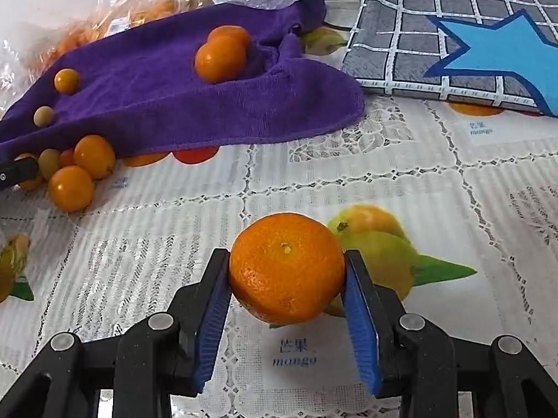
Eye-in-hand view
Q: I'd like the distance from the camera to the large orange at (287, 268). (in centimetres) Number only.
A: 10.1
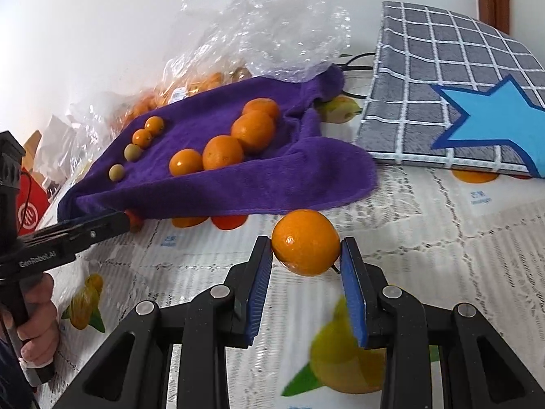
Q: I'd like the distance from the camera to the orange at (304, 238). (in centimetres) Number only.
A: 10.9
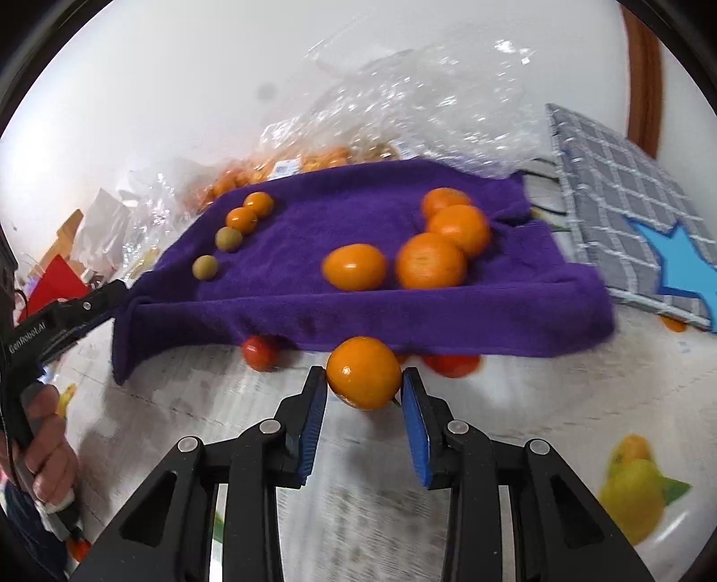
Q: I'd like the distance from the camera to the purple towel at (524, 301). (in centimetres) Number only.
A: 12.0
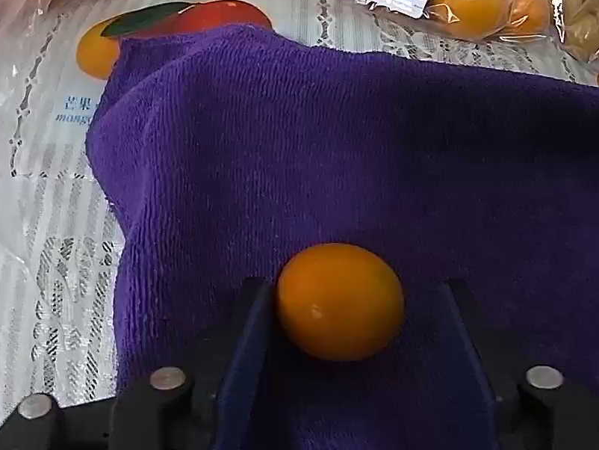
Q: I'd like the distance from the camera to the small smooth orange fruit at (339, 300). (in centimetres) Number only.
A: 10.9
